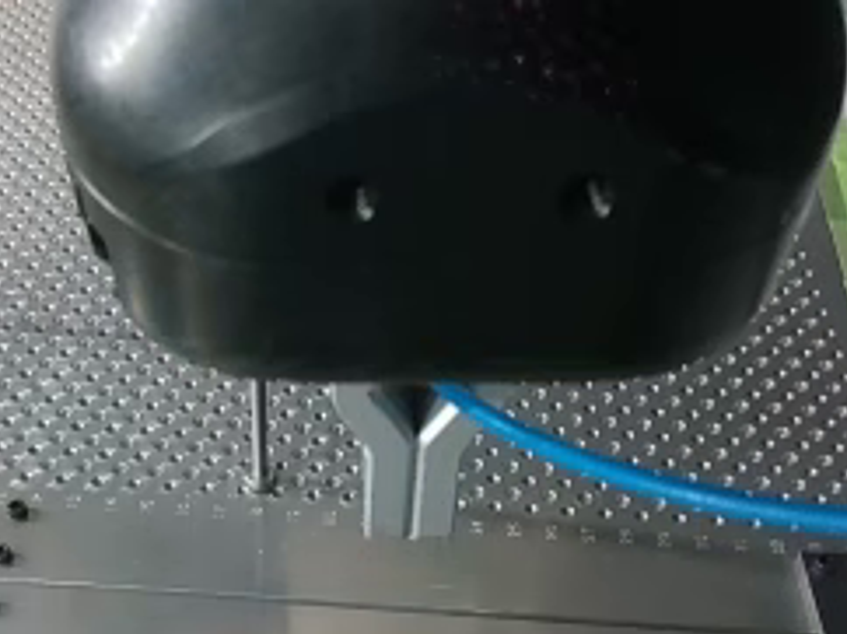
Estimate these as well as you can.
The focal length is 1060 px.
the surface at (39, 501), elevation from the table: 0 centimeters.
